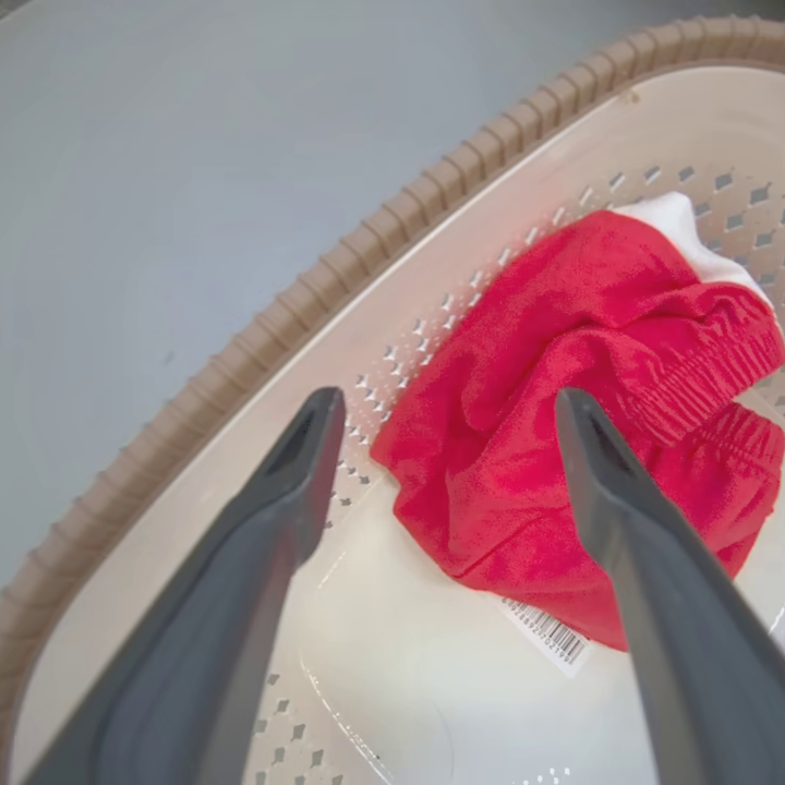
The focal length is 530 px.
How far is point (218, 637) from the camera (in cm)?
6.1
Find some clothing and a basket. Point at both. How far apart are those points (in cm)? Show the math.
Clothing: pixel (607, 361), depth ≈ 15.2 cm
Basket: pixel (390, 236), depth ≈ 12.0 cm
Difference across the image ≈ 6.6 cm
Depth difference = 15.2 − 12.0 = 3.2 cm
Total distance = √(difference across the image² + depth difference²) = √(6.6² + 3.2²) = 7.3 cm
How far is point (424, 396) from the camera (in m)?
0.19
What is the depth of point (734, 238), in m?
0.18
